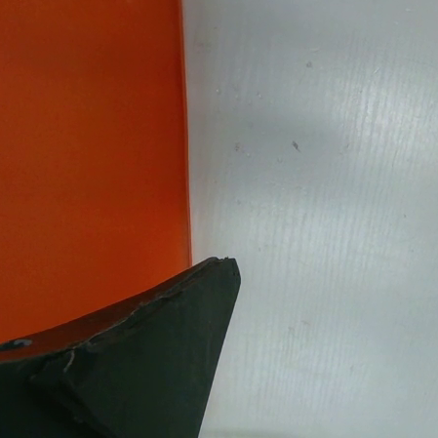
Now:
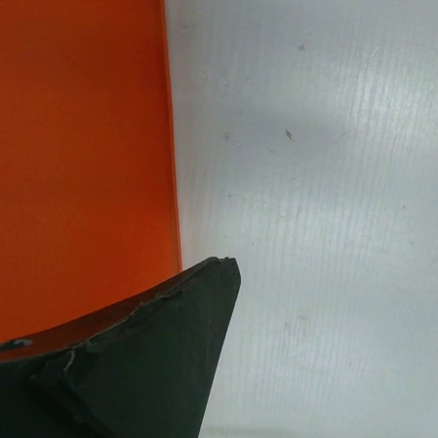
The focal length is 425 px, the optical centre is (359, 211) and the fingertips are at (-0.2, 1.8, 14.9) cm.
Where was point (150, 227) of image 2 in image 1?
[161, 232]
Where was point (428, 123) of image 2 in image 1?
[428, 136]
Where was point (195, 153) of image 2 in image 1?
[207, 162]
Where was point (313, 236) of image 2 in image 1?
[318, 243]
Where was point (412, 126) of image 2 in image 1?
[412, 138]
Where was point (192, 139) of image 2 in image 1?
[205, 150]
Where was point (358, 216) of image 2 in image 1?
[360, 223]
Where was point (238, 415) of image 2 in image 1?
[242, 418]
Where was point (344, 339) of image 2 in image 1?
[346, 344]
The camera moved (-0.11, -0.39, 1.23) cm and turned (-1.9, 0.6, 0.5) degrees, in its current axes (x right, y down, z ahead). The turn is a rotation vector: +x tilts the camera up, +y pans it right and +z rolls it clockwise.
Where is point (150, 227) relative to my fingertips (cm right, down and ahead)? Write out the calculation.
Match in image 1: (161, 232)
Lens distortion: small
Corrected for the turn = (161, 232) rotated by (1.9, -0.6, -0.5) degrees = (156, 220)
Disparity in y = 220 − 227 = -7 px, too small to triangulate
Depth ≈ 24.3 cm
Right of the camera = (x − centre x) × depth ÷ focal length = (150 − 359) × 24.3 ÷ 425 = -11.9 cm
Down from the camera = (y − centre y) × depth ÷ focal length = (227 − 211) × 24.3 ÷ 425 = 0.9 cm
From the fingertips = (right, down, depth) − fingertips = (-11.9, 0.9, 24.3) − (-0.2, 1.8, 14.9) = (-11.7, -0.9, 9.4) cm
Between the fingers? no
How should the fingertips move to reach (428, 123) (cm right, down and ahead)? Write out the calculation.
Match in image 1: (428, 136)
Lens distortion: small
Corrected for the turn = (428, 136) rotated by (1.9, -0.6, -0.5) degrees = (423, 121)
Disparity in x = 423 − 428 = -5 px, too small to triangulate
Depth ≈ 25.6 cm
Right of the camera = (x − centre x) × depth ÷ focal length = (428 − 359) × 25.6 ÷ 425 = 4.2 cm
Down from the camera = (y − centre y) × depth ÷ focal length = (123 − 211) × 25.6 ÷ 425 = -5.3 cm
From the fingertips = (right, down, depth) − fingertips = (4.2, -5.3, 25.6) − (-0.2, 1.8, 14.9) = (4.4, -7.1, 10.7) cm
Between the fingers? no
